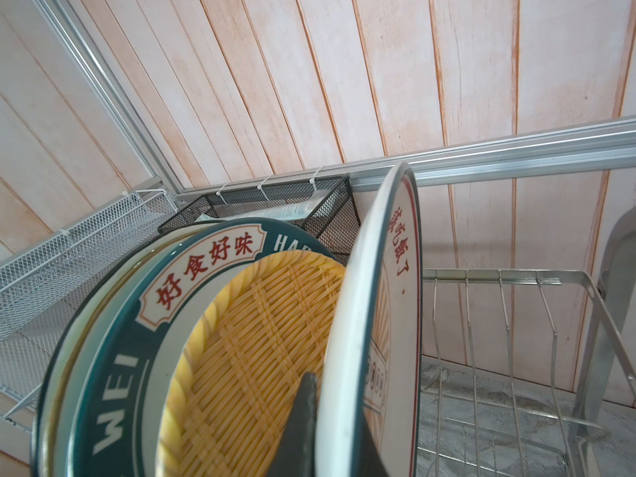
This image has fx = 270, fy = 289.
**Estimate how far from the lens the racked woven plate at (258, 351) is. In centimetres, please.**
15.1

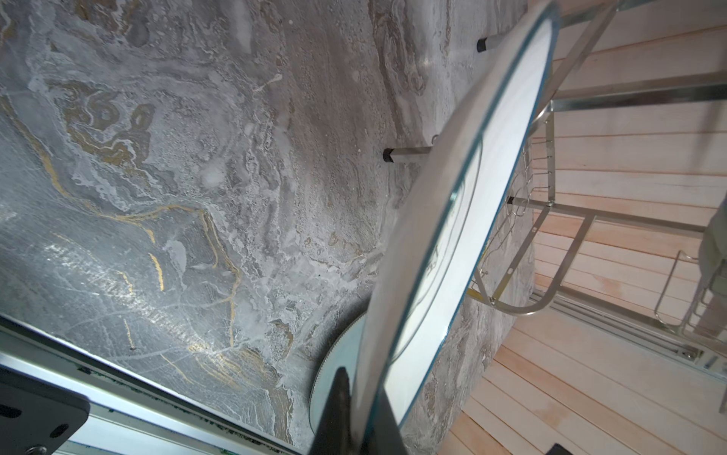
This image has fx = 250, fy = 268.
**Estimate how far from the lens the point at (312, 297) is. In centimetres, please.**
30.8

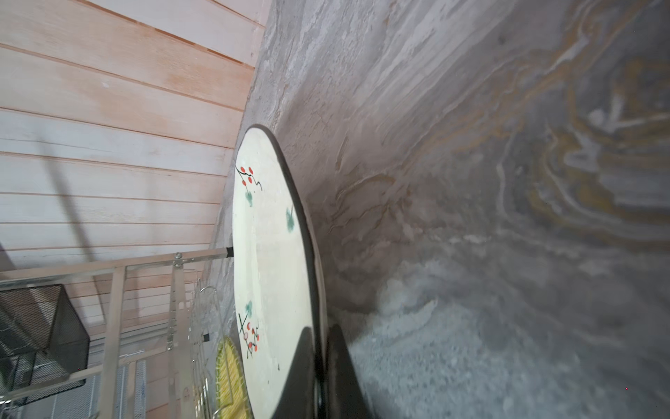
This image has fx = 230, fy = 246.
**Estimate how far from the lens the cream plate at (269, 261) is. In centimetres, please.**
17.3

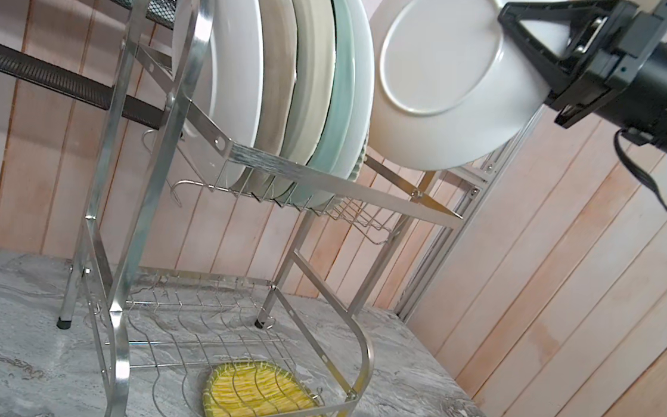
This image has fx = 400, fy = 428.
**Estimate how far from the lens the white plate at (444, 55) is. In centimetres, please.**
39.3

